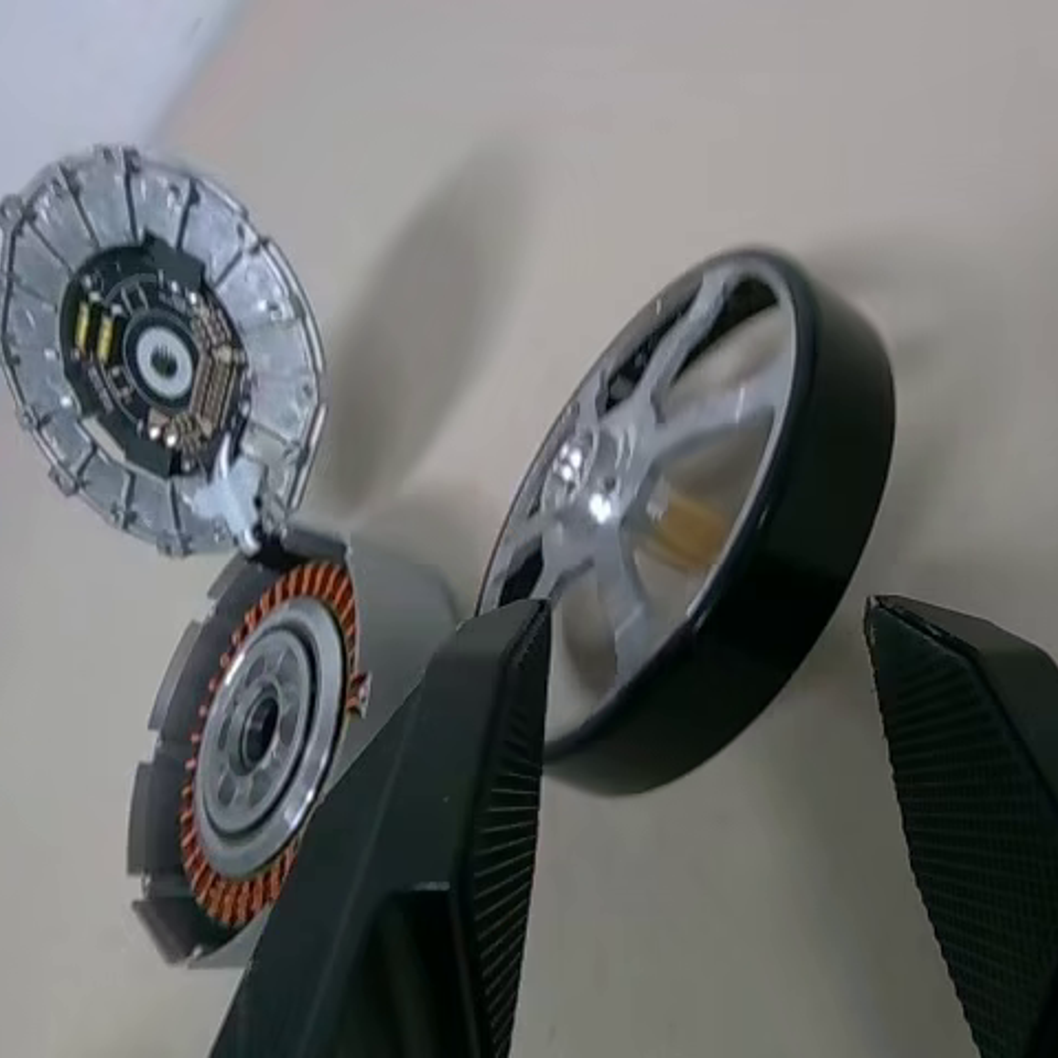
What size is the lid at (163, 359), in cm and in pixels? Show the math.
Actual span: about 9.5 cm
Endpoints: (53, 164), (263, 536)
Apparent span = sqrt((263 - 53)^2 + (536 - 164)^2) = 427 px
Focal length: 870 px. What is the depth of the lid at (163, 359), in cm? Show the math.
Depth = focal length * actual span / apparent span = 870 * 9.5 / 427 = 19.4 cm
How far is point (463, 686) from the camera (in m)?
0.08
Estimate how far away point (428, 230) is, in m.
0.26
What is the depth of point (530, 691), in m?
0.08
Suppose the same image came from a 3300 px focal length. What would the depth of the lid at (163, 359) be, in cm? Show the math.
Depth = focal length * actual span / apparent span = 3300 * 9.5 / 427 = 73.4 cm
